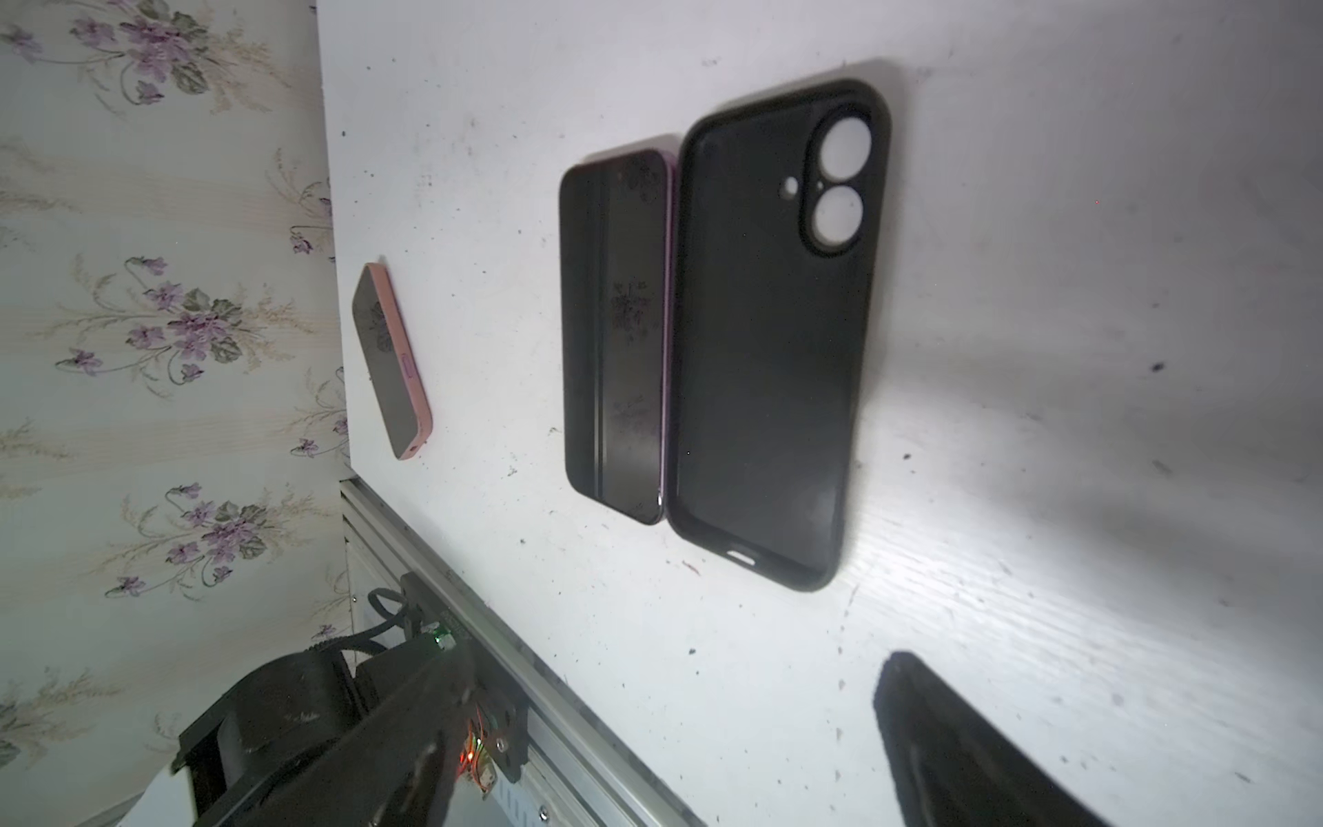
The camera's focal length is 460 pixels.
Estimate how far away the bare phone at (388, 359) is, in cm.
38.1
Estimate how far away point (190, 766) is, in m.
0.272
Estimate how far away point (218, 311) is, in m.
0.470
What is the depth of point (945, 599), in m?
0.139
